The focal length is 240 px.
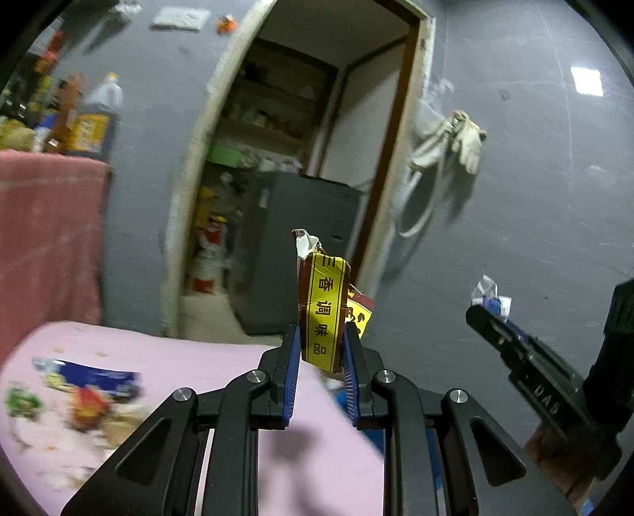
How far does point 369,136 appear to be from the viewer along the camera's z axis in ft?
4.273

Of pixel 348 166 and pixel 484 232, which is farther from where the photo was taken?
pixel 348 166

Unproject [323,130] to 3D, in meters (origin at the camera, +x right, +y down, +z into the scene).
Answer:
(0.040, -1.144, 1.802)

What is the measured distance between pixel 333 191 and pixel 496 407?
1.158 m

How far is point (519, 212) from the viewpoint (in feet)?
1.769

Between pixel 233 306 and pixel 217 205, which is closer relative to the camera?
pixel 233 306

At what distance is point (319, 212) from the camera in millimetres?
1183

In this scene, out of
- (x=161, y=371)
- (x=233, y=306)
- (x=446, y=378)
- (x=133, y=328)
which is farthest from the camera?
(x=233, y=306)

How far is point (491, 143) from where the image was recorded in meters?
0.612

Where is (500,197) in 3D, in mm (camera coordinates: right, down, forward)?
(589, -227, 601)

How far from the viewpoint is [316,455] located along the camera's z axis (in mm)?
194

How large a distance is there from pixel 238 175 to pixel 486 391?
1736mm

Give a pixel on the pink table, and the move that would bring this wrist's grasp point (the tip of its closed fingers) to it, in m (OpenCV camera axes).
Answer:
(190,357), offset (-0.177, 0.090, 0.159)

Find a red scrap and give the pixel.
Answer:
(89, 401)

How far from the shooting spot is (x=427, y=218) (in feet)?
2.869

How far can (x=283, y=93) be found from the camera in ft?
5.456

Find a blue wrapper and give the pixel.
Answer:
(95, 377)

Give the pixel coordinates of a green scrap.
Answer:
[22,399]

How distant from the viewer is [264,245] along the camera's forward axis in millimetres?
1095

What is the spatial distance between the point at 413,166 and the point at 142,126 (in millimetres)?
856

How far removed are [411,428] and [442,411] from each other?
0.018 m
